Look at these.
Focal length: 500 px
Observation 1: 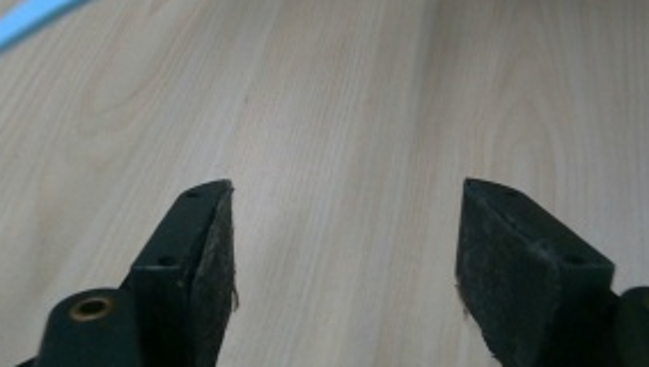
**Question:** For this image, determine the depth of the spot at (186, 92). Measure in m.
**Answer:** The spot at (186, 92) sits 0.237 meters from the camera.

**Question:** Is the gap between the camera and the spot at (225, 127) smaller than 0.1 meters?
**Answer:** no

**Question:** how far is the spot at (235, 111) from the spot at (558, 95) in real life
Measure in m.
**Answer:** The Euclidean distance from the spot at (558, 95) to the spot at (235, 111) measures 0.150 meters.

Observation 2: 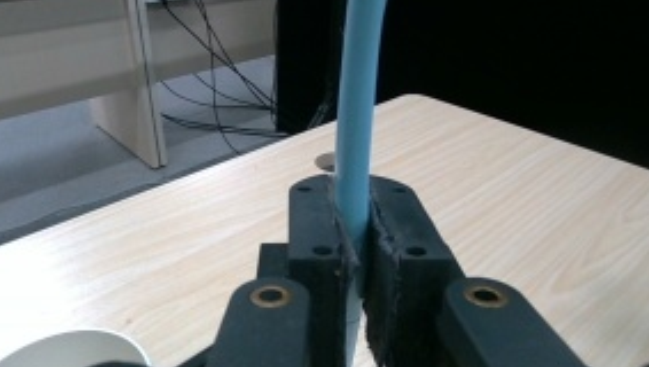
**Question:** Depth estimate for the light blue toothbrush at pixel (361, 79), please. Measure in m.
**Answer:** The light blue toothbrush at pixel (361, 79) has a depth from the camera of 0.081 meters.

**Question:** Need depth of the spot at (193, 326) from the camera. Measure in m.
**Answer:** The camera is separated from the spot at (193, 326) by 0.341 meters.

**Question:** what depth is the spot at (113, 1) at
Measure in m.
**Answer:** The spot at (113, 1) appears at a camera distance of 1.424 meters.

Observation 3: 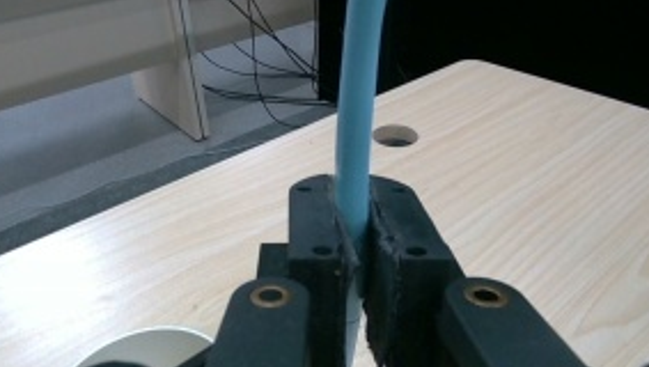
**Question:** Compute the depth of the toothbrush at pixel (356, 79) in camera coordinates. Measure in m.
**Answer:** From where the picture was taken, the toothbrush at pixel (356, 79) is about 0.081 meters away.

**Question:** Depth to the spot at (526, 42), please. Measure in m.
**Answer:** The spot at (526, 42) lies at roughly 1.171 meters from the camera.

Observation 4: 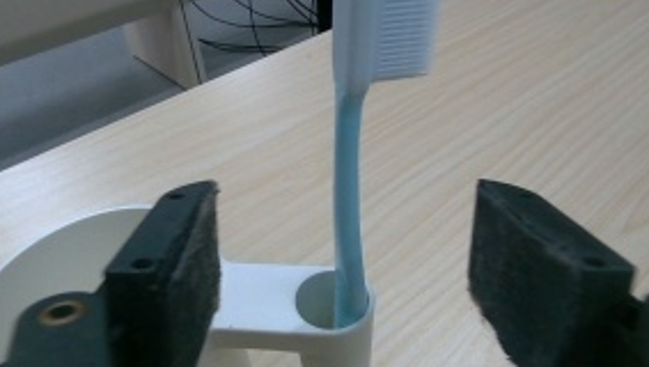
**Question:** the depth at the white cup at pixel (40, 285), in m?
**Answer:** Along the camera's viewing axis, the white cup at pixel (40, 285) is 0.157 meters out.

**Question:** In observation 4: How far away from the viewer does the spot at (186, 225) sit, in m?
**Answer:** Measured from the camera, the spot at (186, 225) is 0.081 meters away.

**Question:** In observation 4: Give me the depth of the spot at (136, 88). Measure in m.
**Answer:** Relative to the camera, the spot at (136, 88) sits at a depth of 1.817 meters.

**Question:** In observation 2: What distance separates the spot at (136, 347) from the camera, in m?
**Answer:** The spot at (136, 347) sits 0.206 meters from the camera.

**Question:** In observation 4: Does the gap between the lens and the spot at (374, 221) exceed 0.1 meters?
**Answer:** yes

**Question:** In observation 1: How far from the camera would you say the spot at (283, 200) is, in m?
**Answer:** The distance between the lens and the spot at (283, 200) is 0.207 meters.

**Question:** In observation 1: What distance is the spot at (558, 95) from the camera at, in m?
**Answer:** The distance from the camera to the spot at (558, 95) is 0.233 meters.

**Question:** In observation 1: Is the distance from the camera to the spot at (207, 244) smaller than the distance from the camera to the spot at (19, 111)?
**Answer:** yes

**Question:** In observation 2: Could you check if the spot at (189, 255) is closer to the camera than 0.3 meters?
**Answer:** no

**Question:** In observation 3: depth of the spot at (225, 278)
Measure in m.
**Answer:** The spot at (225, 278) is at a depth of 0.363 meters.

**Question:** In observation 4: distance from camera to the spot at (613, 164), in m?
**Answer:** Measured from the camera, the spot at (613, 164) is 0.320 meters away.

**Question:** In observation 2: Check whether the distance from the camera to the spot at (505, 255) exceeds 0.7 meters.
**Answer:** no

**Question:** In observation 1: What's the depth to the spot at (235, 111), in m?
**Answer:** The scene depth at the spot at (235, 111) is 0.231 meters.

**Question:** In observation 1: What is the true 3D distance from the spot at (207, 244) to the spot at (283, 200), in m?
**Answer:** The actual distance between the spot at (207, 244) and the spot at (283, 200) is close to 0.126 meters.

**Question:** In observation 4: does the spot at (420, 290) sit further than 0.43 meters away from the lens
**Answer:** no

